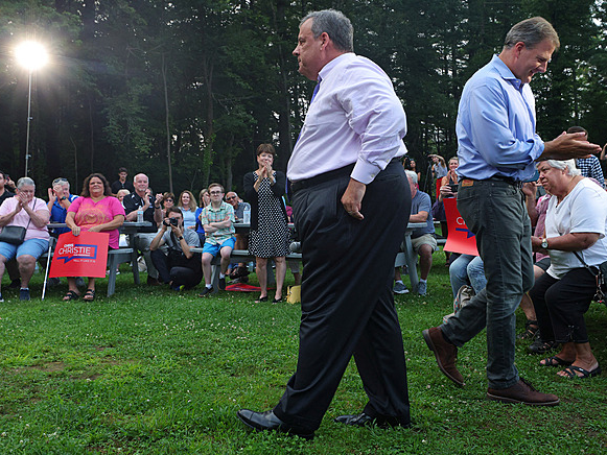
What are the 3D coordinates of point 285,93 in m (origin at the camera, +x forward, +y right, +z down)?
(28.92, -0.92, -6.92)

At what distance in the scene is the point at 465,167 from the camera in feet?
9.96

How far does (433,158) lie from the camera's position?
9.95 meters

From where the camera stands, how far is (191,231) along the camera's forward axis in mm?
8810

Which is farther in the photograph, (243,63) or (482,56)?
(482,56)

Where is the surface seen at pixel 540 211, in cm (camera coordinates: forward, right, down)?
(520, 220, -15)

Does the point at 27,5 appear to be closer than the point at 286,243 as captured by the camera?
No

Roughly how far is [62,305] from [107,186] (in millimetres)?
2011

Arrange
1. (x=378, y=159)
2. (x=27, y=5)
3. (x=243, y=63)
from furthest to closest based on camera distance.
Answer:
(x=243, y=63) → (x=27, y=5) → (x=378, y=159)

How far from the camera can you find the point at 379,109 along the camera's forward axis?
2310mm

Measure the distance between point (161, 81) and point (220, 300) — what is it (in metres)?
22.5

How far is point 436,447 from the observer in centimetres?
239

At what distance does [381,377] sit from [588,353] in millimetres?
1825

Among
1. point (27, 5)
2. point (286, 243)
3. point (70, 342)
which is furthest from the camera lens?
point (27, 5)

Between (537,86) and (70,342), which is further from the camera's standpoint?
(537,86)

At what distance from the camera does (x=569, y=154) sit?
2842 millimetres

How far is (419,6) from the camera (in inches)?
1373

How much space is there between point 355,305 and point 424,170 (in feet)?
104

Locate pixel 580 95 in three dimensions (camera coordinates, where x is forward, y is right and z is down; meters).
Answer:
(32.17, 15.91, -7.59)

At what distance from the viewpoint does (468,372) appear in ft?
11.7

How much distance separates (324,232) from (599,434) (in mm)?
1598

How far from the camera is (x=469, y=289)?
3.73 meters

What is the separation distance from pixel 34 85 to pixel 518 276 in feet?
70.0
